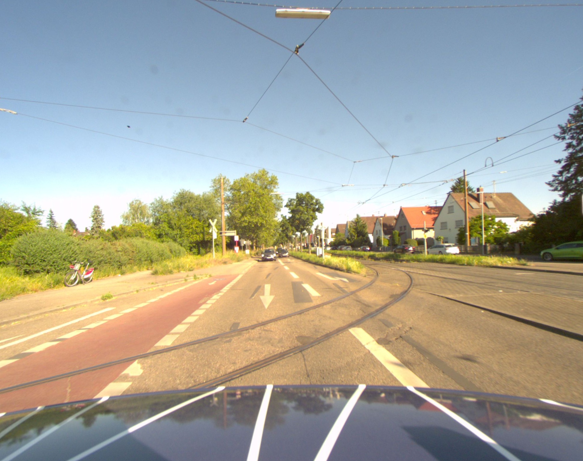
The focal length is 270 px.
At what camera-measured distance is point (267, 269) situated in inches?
847

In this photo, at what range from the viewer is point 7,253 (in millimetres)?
13210

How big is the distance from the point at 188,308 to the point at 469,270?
15.7m

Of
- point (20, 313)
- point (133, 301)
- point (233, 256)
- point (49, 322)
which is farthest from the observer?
point (233, 256)

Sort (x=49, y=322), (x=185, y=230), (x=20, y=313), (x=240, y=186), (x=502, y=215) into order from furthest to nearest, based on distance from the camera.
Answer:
(x=240, y=186) → (x=502, y=215) → (x=185, y=230) → (x=20, y=313) → (x=49, y=322)

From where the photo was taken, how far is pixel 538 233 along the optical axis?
26098 millimetres

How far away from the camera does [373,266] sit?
20.8 m

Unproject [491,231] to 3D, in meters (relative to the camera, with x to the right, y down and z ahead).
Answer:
(25.47, 0.27, 37.48)

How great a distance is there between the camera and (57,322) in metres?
6.34

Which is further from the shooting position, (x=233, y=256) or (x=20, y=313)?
(x=233, y=256)

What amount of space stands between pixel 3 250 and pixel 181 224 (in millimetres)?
21447

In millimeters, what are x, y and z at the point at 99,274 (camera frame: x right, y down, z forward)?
(-10241, 2302, 13558)

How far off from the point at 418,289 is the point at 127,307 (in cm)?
980

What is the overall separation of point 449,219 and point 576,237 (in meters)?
25.1

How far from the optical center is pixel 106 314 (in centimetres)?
713

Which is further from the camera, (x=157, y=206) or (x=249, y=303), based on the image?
(x=157, y=206)

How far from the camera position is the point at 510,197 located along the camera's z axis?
50557 mm

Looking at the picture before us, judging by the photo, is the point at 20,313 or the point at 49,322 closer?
the point at 49,322

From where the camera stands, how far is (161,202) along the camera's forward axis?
37.4m

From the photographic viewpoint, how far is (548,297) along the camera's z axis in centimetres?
823

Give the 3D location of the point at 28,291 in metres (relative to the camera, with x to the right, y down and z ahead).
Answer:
(-9.46, 2.18, 8.94)

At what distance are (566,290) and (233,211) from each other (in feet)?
157

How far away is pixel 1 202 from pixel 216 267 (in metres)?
14.2
